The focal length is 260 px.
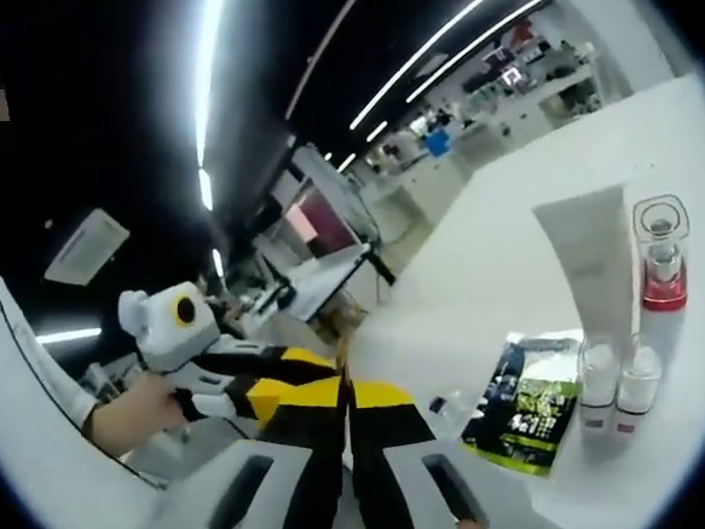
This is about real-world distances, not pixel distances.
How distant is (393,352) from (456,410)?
0.683 ft

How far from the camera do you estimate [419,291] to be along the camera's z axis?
0.582 metres

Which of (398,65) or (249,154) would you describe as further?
(398,65)

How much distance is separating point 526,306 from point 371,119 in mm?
5191

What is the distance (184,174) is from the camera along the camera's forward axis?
248.9 cm

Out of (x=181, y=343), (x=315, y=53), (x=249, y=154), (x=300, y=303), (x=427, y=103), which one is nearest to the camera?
(x=181, y=343)

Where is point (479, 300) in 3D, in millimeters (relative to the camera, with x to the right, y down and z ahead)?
(213, 60, 389)

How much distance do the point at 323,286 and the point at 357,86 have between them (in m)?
4.364

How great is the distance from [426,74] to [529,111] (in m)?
3.208

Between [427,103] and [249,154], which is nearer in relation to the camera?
[249,154]

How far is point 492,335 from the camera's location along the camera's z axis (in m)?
0.306

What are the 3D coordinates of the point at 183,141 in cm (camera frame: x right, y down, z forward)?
(-179.9, -132.5, 206.2)

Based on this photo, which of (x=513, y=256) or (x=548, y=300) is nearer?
(x=548, y=300)

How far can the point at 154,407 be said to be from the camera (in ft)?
0.548

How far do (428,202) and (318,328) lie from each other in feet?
6.256

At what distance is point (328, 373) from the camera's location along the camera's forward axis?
0.183m

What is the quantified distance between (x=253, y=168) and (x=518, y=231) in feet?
2.303

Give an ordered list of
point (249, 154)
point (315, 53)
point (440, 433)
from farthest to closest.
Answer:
point (315, 53) > point (249, 154) > point (440, 433)

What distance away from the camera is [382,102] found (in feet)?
14.032

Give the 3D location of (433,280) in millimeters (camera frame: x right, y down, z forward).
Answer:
(187, 36, 570)

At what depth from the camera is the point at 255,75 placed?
220.1 centimetres

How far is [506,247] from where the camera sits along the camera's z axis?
1.454 ft

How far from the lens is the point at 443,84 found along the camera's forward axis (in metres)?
3.681
